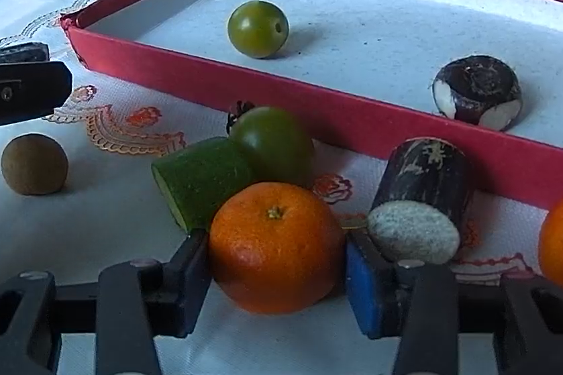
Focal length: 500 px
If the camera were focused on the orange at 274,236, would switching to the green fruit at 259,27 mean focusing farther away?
Yes
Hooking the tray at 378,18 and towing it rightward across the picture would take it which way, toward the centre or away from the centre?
Away from the centre
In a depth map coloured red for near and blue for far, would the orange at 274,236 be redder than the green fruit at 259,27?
Yes
